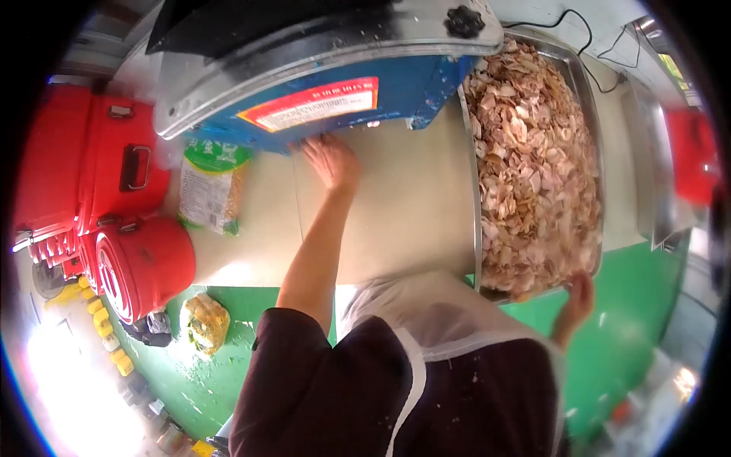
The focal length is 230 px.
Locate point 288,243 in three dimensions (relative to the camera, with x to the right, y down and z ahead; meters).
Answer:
(-0.178, 0.010, 0.479)

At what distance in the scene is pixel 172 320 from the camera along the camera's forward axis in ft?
5.345

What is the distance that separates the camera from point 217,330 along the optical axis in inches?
51.74

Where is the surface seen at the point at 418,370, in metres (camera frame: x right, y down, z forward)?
(0.032, 0.089, 0.137)

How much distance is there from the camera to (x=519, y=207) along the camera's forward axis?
0.378 metres

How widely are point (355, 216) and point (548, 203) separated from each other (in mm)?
398

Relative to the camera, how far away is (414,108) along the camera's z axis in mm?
245

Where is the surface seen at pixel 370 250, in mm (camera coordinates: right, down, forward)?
(-1, 25, 466)

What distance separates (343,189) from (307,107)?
191 mm

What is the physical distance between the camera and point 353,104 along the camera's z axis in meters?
0.200

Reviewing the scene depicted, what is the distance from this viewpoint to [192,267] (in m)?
0.491

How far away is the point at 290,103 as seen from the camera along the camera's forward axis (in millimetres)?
165

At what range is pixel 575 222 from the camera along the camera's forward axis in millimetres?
384

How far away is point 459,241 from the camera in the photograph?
0.442m
